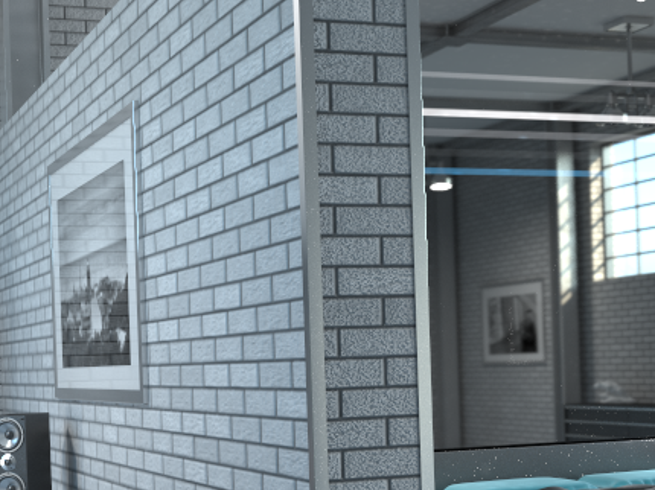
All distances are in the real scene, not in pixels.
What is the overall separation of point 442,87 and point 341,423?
537cm

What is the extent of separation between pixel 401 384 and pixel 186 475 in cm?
111

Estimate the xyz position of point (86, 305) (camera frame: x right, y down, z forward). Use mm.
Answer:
(-943, 234, 5243)

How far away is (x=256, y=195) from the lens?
11.4ft

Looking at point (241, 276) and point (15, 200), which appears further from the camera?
point (15, 200)

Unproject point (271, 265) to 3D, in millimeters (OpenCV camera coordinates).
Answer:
(-139, 52, 3380)

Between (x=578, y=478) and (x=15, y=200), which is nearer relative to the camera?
(x=15, y=200)

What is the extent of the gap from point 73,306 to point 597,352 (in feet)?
13.7

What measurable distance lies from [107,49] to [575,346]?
4477 mm

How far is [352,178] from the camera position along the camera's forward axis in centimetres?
322

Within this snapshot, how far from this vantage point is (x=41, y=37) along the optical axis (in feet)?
23.9

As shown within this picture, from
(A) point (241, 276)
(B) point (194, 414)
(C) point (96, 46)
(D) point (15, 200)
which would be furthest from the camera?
(D) point (15, 200)

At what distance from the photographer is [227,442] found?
146 inches

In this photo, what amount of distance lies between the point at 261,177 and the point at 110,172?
5.02 ft

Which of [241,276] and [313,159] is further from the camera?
[241,276]

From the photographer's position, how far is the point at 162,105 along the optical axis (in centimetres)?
428

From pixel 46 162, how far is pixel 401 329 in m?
3.17

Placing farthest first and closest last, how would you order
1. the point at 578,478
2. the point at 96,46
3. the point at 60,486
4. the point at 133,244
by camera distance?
the point at 578,478
the point at 60,486
the point at 96,46
the point at 133,244

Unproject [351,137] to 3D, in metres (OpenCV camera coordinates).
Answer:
(0.05, -0.25, 3.22)

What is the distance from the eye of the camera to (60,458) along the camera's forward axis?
5826 mm

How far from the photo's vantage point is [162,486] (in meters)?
4.32

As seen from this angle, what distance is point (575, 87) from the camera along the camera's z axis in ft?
28.4

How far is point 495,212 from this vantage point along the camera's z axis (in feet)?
27.5
